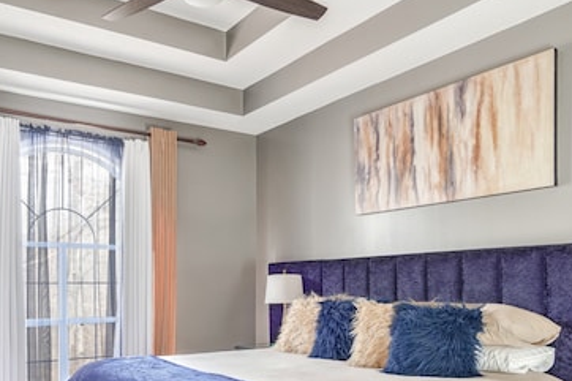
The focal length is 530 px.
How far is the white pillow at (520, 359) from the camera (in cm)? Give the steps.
Endpoints: (477, 359), (555, 359)
Actual span: about 40.0 cm
Apparent span = 555 - 477 = 78 px
Depth = focal length * actual span / apparent span = 530 * 40.0 / 78 = 271.8 cm
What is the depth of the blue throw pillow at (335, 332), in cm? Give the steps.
Endpoints: (341, 298), (328, 359)
Actual span: about 40.7 cm
Apparent span = sqrt((341 - 328)^2 + (359 - 298)^2) = 62 px
Depth = focal length * actual span / apparent span = 530 * 40.7 / 62 = 347.9 cm
